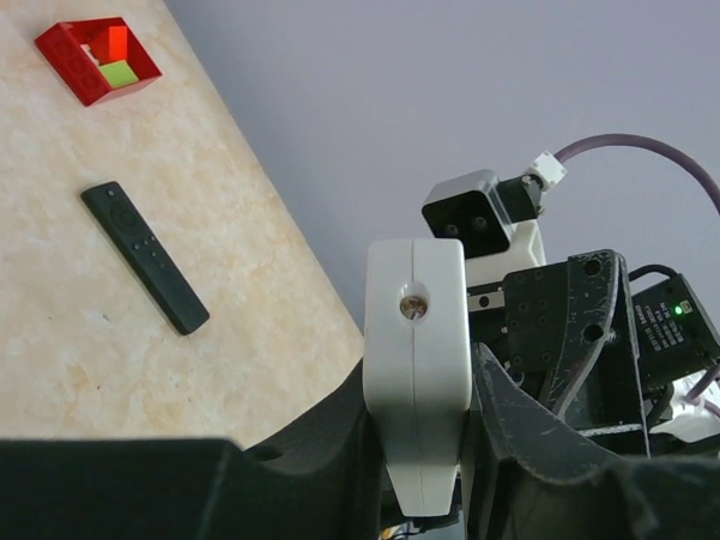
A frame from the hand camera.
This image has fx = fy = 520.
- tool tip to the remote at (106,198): 42.2 centimetres
